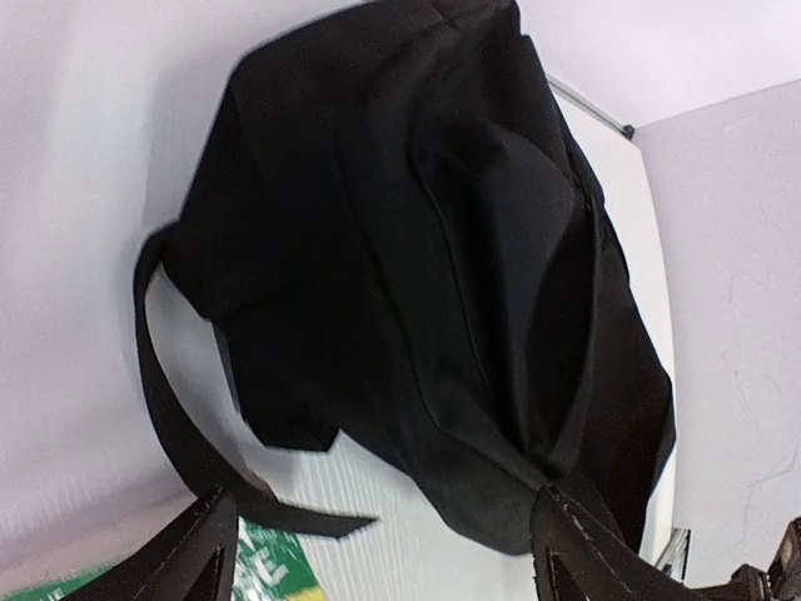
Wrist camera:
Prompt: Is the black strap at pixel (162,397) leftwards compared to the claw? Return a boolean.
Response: true

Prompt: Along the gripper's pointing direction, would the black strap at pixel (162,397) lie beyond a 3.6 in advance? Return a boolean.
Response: false

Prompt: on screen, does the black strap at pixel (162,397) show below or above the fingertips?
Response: above

